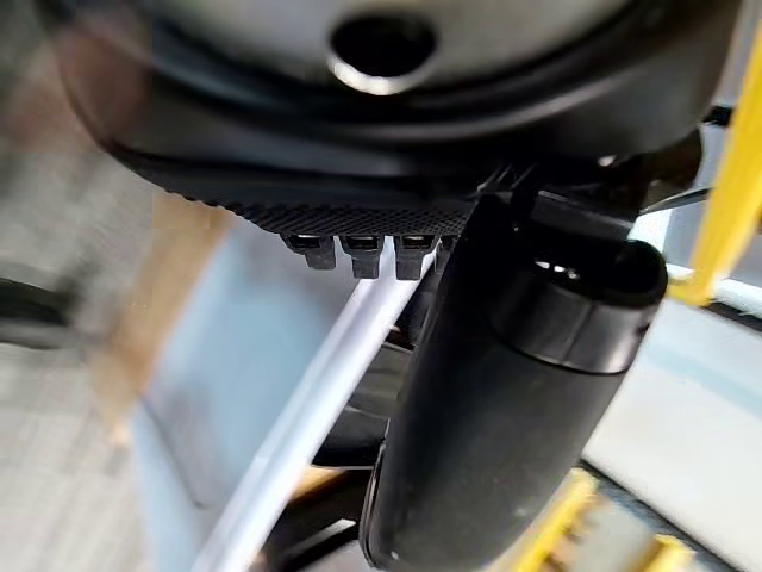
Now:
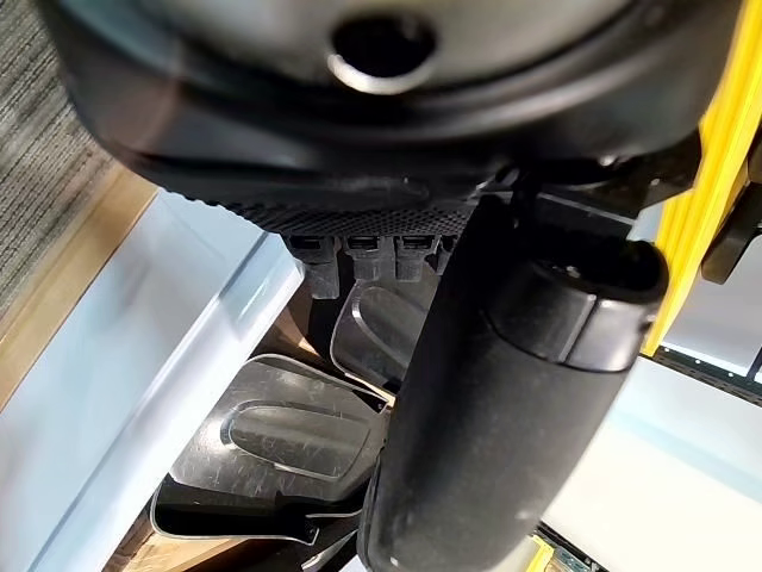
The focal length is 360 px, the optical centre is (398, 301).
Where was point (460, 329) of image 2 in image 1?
on the gripper
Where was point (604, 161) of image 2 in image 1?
on the gripper
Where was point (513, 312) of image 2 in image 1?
on the gripper
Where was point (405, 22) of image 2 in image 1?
on the gripper
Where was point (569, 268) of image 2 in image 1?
on the gripper
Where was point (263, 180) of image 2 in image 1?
on the gripper
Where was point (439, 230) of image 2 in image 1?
on the gripper
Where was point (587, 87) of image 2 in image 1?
on the gripper
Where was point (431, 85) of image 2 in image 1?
on the gripper
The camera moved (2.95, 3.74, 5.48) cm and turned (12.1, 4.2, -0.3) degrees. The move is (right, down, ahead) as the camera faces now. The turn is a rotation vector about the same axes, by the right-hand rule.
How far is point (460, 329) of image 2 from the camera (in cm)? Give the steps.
Match in image 1: it moves with the camera, so can't triangulate
Depth ≈ 6.9 cm
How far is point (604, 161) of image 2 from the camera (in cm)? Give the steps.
Match in image 1: it moves with the camera, so can't triangulate
Depth ≈ 5.7 cm
